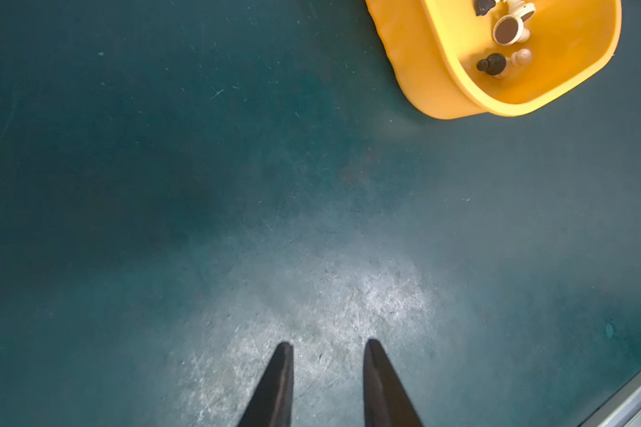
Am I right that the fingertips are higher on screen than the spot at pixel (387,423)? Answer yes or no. Yes.
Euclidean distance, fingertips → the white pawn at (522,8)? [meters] The fingertips are 0.284 m from the white pawn at (522,8).
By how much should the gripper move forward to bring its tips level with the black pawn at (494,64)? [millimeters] Around 196 mm to go.
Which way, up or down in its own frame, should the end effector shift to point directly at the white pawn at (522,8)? For pointing at the white pawn at (522,8), the required vertical shift in gripper coordinates is up.
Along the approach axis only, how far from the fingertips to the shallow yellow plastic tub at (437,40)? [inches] 4.6 in ahead.
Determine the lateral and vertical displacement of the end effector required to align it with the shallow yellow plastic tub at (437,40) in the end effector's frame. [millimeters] The alignment correction needed for the shallow yellow plastic tub at (437,40) in the gripper frame is 57 mm right and 76 mm up.
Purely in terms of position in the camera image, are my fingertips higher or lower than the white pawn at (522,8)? In the camera image, the fingertips appear lower than the white pawn at (522,8).
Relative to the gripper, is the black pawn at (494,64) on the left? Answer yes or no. no
